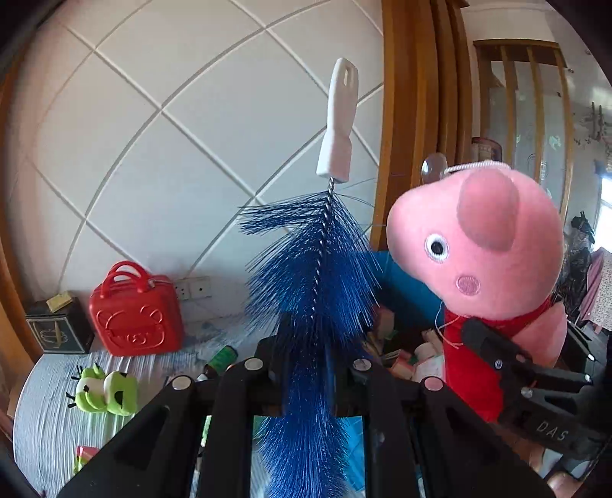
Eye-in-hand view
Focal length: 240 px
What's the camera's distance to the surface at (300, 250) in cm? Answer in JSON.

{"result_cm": 11.8}

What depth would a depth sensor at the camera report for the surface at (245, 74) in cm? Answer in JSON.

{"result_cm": 51.0}

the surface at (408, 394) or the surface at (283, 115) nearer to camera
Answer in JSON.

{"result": "surface at (408, 394)"}

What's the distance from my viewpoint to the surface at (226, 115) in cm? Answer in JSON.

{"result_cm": 54.6}

